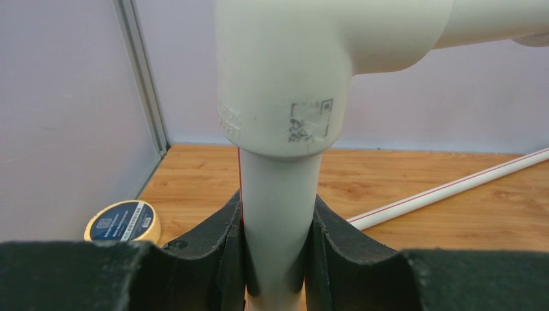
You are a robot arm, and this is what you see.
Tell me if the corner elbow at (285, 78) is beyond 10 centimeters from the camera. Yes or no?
no
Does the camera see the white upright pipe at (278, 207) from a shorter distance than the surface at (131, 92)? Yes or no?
yes
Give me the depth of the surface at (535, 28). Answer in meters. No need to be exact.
0.08
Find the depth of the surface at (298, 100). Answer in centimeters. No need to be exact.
6
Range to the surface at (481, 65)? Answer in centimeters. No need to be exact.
60
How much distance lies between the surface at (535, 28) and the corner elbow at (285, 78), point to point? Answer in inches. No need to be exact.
3
